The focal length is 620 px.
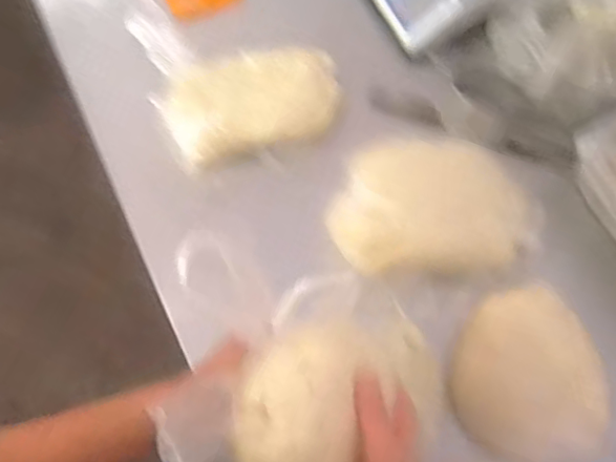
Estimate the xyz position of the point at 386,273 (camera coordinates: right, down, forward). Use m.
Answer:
(0.098, 0.053, 0.776)

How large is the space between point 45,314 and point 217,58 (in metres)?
1.05

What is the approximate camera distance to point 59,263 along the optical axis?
166.0 cm

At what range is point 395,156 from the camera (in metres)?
0.80

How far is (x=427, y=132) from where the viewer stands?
2.802ft

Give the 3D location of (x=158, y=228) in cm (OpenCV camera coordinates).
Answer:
(-19.7, -0.3, 82.4)

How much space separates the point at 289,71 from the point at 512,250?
1.294 ft

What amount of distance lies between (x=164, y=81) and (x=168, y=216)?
18.7 cm

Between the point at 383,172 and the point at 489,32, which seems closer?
the point at 383,172

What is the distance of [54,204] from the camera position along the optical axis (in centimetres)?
166.2

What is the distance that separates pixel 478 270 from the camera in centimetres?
76.8

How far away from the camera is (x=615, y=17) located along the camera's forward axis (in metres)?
0.81

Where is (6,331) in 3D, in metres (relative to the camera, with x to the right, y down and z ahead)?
(-0.785, 0.261, 1.623)

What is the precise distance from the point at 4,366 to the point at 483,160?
53.75 inches

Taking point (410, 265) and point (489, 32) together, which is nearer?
point (410, 265)

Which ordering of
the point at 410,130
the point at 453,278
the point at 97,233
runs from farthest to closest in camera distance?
the point at 97,233, the point at 410,130, the point at 453,278

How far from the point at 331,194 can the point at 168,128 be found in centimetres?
23.8

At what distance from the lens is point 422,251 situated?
775mm

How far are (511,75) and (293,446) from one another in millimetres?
658

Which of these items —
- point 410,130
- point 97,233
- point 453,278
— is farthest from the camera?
point 97,233

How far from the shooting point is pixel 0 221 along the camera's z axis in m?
1.63

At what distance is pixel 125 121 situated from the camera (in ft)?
2.91

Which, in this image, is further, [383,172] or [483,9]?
[483,9]
